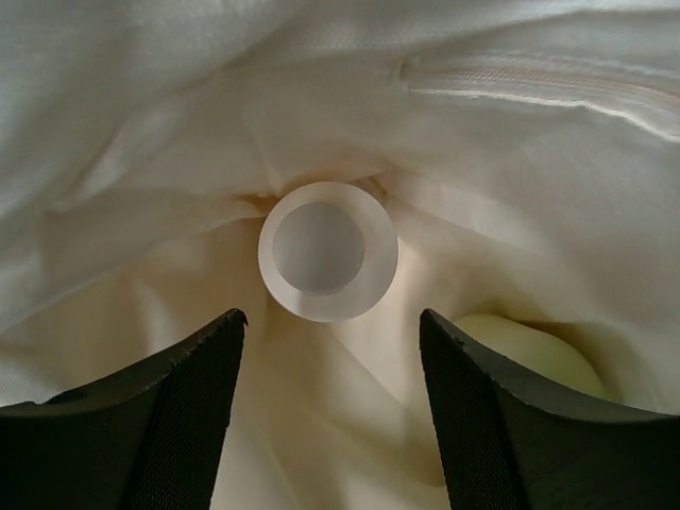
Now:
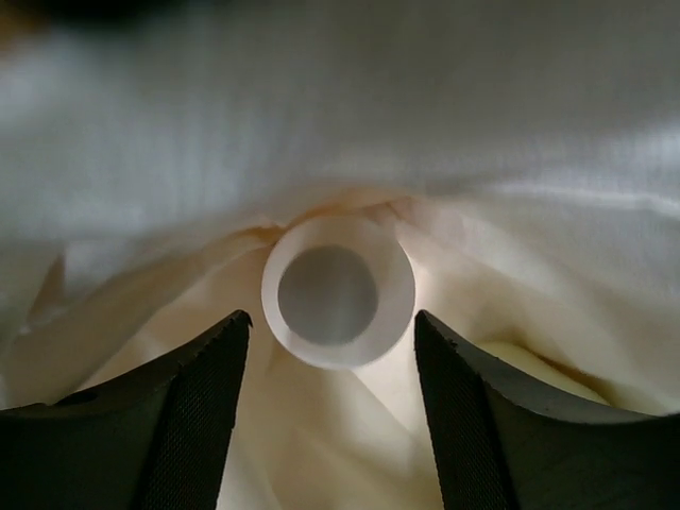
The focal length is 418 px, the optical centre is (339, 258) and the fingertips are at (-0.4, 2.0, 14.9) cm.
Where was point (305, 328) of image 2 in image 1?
[298, 280]
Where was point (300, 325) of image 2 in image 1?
[294, 278]
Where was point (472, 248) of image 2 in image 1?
[457, 215]
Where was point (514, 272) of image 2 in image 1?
[498, 237]
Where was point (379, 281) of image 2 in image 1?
[367, 241]
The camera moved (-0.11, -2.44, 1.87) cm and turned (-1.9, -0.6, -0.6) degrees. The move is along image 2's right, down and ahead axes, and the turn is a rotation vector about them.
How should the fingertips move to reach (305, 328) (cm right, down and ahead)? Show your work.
Match in image 1: (298, 280)
Lens distortion: small
Corrected for the turn = (298, 280) rotated by (1.9, 0.6, 0.6) degrees = (302, 266)
Parallax in y = 266 - 328 = -62 px
Pixels from centre = 266 - 258 = 8 px
Depth = (focal length * move down - pixels from centre * move ahead) / parallax = (418 * (-2.44) - 8 * 1.87) / (-62) = (-1019.92 - 14.96) / (-62) = -1034.88 / (-62) = 16.7 cm
Right of the camera = (x - centre x) * depth / focal length = (305 - 339) * 16.7 / 418 = -1.4 cm
Down from the camera = (y - centre y) * depth / focal length = (328 - 258) * 16.7 / 418 = 2.8 cm
Offset = (right, down, depth) - fingertips = (-1.4, 2.8, 16.7) - (-0.4, 2.0, 14.9) = (-1.0, 0.8, 1.8) cm
Between the fingers? no
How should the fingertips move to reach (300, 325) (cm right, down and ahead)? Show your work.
Match in image 1: (294, 278)
Lens distortion: small
Corrected for the turn = (294, 278) rotated by (1.9, 0.6, 0.6) degrees = (298, 264)
Parallax in y = 264 - 325 = -61 px
Pixels from centre = 264 - 258 = 6 px
Depth = (focal length * move down - pixels from centre * move ahead) / parallax = (418 * (-2.44) - 6 * 1.87) / (-61) = (-1019.92 - 11.22) / (-61) = -1031.14 / (-61) = 16.9 cm
Right of the camera = (x - centre x) * depth / focal length = (300 - 339) * 16.9 / 418 = -1.6 cm
Down from the camera = (y - centre y) * depth / focal length = (325 - 258) * 16.9 / 418 = 2.7 cm
Offset = (right, down, depth) - fingertips = (-1.6, 2.7, 16.9) - (-0.4, 2.0, 14.9) = (-1.2, 0.7, 2.0) cm
Between the fingers? no
